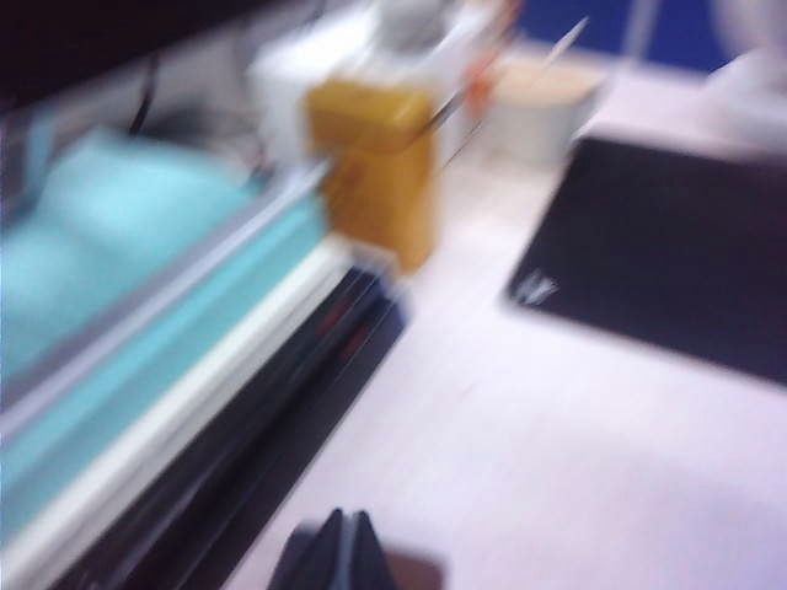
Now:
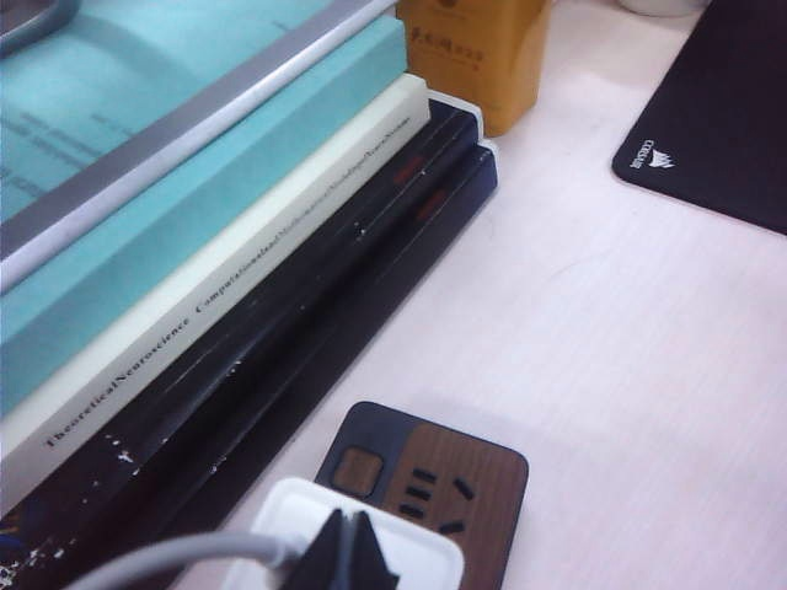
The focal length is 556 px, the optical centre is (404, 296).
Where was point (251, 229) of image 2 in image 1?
[201, 377]
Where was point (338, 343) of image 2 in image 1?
[280, 470]
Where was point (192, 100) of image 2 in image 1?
[150, 275]
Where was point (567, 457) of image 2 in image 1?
[484, 553]
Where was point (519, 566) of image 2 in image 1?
out of view
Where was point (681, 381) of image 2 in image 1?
[573, 475]
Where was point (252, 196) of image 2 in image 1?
[202, 349]
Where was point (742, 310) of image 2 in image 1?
[617, 409]
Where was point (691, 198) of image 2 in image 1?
[570, 317]
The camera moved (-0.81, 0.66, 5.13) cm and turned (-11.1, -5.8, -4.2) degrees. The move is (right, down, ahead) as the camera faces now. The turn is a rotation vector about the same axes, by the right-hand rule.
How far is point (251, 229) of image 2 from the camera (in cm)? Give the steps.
In image 1: (201, 377)
Lens distortion: small
Without the rotation = (201, 377) rotated by (11.1, 5.8, 4.2) degrees = (263, 255)
Parallax in y = 255 − 229 = 26 px
Pixels from centre = 255 − 296 = -41 px
Depth = (focal length × move down − pixels from centre × move ahead) / parallax = (556 × 0.66 − (-41) × 5.13) / 26 = (366.96 − (-210.33)) / 26 = 577.29 / 26 = 22.2 cm
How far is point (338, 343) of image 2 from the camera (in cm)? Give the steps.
In image 1: (280, 470)
Lens distortion: small
Without the rotation = (280, 470) rotated by (11.1, 5.8, 4.2) degrees = (334, 348)
Parallax in y = 348 − 343 = 5 px, too small to triangulate
Estimated depth ≈ 24.5 cm
